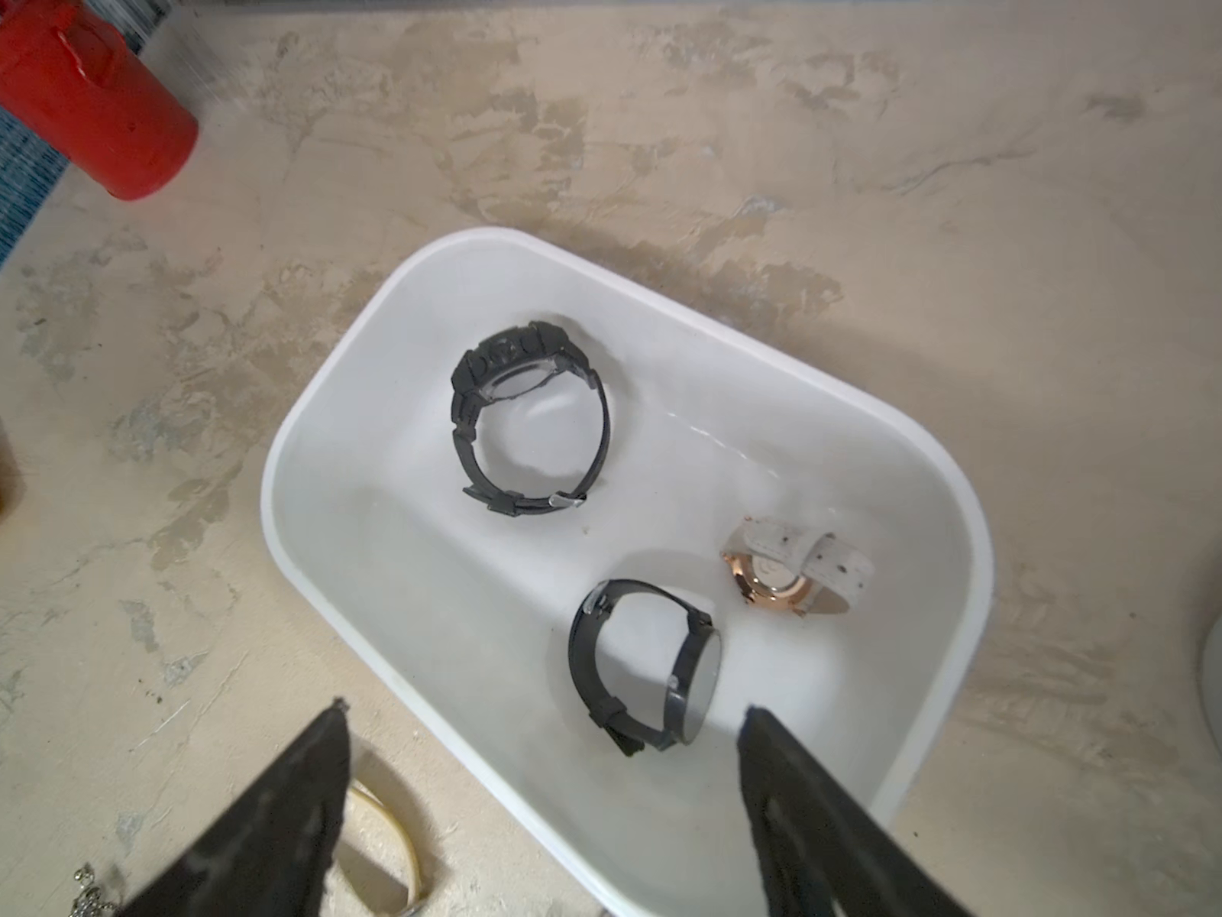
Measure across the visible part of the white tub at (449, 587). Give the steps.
True size ~ 25.6 cm
Edge pixels: (383, 286), (898, 802)
Apparent size = sqrt((898 - 383)**2 + (802 - 286)**2) = 729 px
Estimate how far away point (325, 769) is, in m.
0.09
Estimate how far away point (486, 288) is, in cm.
25.6
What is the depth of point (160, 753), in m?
0.27
